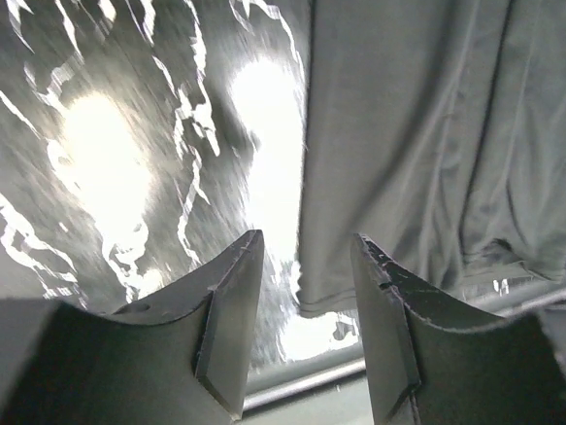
> Under 40 cm from my fingertips to the black cloth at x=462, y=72?
A. No
B. Yes
B
